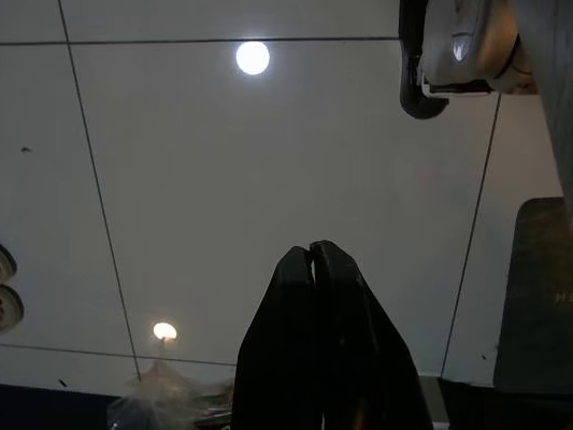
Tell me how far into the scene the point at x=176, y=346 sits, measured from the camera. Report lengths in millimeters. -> 833 mm, roughly.
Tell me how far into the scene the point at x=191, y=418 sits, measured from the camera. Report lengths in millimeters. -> 898 mm, roughly.
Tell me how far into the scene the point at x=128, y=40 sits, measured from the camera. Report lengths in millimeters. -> 568 mm, roughly.
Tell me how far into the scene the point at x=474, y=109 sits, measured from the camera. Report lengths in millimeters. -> 572 mm, roughly.
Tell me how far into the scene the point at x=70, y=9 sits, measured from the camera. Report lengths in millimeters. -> 551 mm, roughly.
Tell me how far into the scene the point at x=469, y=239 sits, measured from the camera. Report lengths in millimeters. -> 666 mm, roughly.
